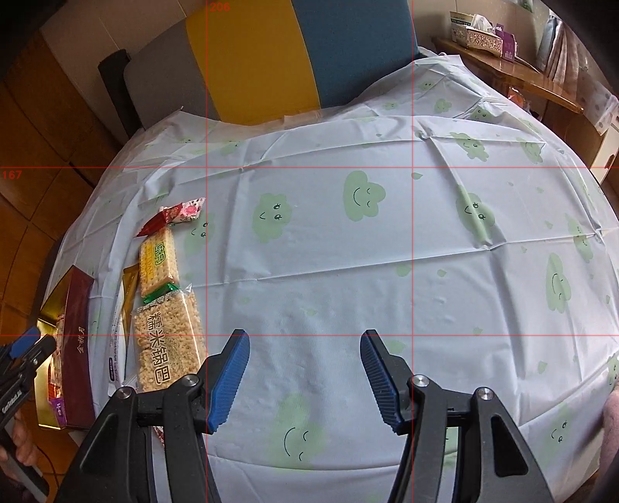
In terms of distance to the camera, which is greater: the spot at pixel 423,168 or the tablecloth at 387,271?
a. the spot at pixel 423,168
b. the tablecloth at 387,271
a
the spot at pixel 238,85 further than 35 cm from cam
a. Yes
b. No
a
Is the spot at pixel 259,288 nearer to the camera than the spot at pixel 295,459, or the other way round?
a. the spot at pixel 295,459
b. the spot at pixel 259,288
a
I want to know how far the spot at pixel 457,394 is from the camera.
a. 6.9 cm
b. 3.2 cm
a
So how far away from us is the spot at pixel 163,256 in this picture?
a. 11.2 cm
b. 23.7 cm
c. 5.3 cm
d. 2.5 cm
b
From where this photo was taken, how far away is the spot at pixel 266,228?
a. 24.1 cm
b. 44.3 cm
a
